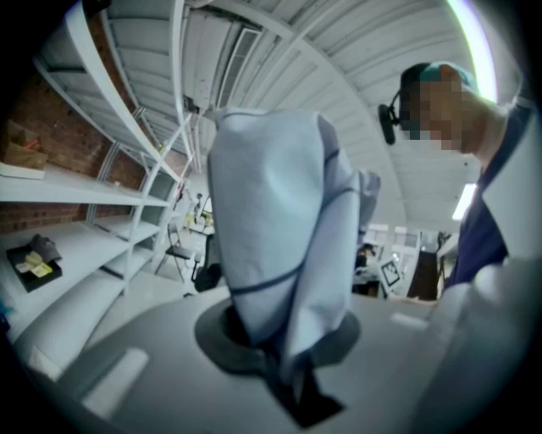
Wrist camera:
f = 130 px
Q: Camera-to-point at (378, 256) range?
[A] 1.5 meters
[B] 3.1 meters
A: B
Q: Camera-to-point at (195, 271) range?
[A] 0.7 meters
[B] 1.2 meters
A: B
Q: Camera-to-point at (165, 214) range?
[A] 2.7 meters
[B] 1.7 meters
[C] 1.0 meters
[D] 4.4 meters
A: B
Q: Camera-to-point at (198, 157) range?
[A] 2.2 meters
[B] 3.3 meters
[C] 5.0 meters
A: B
